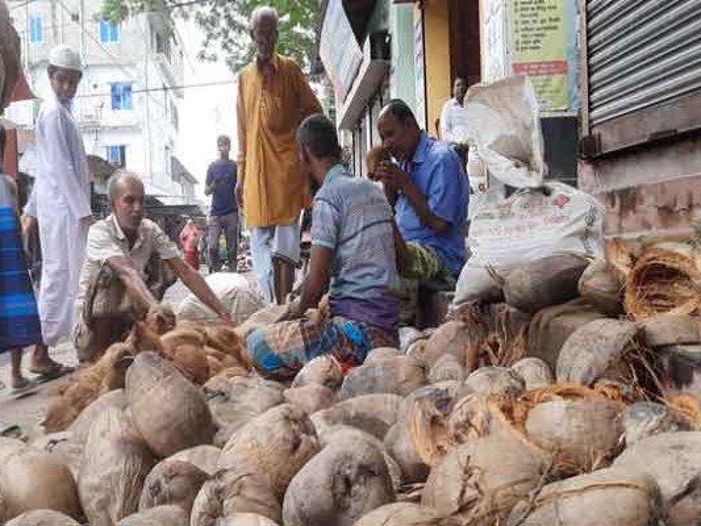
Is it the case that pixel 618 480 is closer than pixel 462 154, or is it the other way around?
pixel 618 480

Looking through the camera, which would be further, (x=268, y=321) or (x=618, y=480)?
(x=268, y=321)

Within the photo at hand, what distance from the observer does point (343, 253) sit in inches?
183

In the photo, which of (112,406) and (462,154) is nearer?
(112,406)

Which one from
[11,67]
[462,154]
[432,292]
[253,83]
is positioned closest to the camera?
[11,67]

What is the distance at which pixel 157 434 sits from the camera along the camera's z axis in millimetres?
2551

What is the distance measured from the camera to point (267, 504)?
6.78 feet

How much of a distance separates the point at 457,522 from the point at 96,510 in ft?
3.65

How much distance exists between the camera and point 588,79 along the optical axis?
4.84 m

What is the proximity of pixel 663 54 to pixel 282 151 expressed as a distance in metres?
3.39

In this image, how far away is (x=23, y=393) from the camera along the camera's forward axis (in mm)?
5314

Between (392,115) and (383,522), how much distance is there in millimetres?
4041

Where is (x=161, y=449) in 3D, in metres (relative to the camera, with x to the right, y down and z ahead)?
(-0.59, 0.58, 2.55)

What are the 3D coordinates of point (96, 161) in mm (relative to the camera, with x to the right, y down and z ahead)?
(-7460, -2996, 23929)

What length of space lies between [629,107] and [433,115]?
5.67 metres

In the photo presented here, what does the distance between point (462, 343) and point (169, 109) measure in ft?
185

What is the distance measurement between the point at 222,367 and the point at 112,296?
1.06 metres

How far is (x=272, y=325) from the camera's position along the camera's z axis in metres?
4.63

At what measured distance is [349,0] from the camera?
47.6 feet

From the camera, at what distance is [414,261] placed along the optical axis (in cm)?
523

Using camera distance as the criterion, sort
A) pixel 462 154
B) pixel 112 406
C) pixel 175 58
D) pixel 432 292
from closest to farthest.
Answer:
pixel 112 406 < pixel 432 292 < pixel 462 154 < pixel 175 58

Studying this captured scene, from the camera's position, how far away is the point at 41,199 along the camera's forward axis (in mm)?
5974

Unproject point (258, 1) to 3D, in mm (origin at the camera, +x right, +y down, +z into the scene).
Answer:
(-2103, -5960, 18729)
